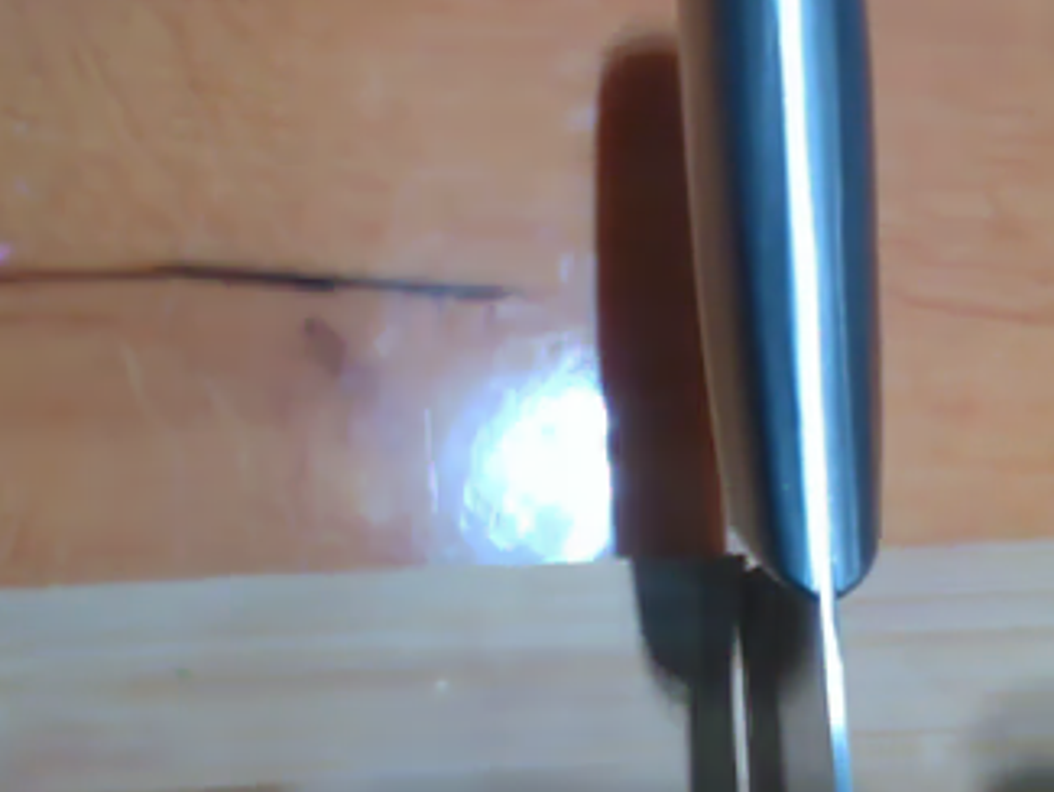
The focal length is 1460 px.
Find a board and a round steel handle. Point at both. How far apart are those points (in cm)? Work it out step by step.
Board: at (196, 722), depth ≈ 25.5 cm
Round steel handle: at (779, 267), depth ≈ 16.7 cm
Difference in the image plane ≈ 10.7 cm
Depth difference = 25.5 - 16.7 = 8.8 cm
Distance = √(difference in the image plane² + depth difference²) = √(10.7² + 8.8²) = 13.9 cm
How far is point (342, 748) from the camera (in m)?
0.26
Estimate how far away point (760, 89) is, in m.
0.17
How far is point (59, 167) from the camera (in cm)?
28.0
